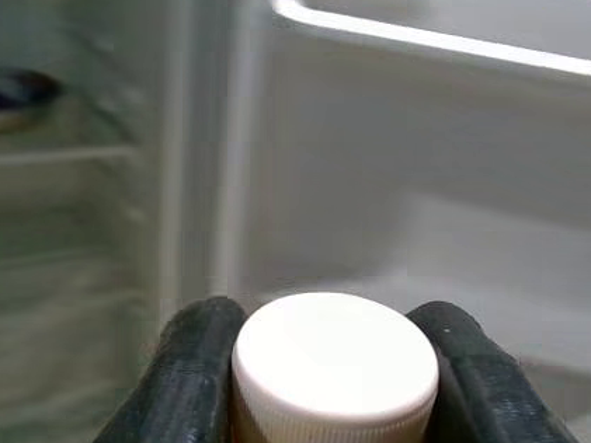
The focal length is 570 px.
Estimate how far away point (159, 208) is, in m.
0.553
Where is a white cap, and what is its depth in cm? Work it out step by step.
Location: (336, 375)
Edges: (236, 403), (433, 403)
Size in the image = 433 − 236 = 197 px
Real size ≈ 2.6 cm
Distance = focal length × real size ÷ size in the image = 570 × 2.6 ÷ 197 = 7.5 cm
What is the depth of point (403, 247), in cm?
50.0
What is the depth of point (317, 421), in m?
0.068
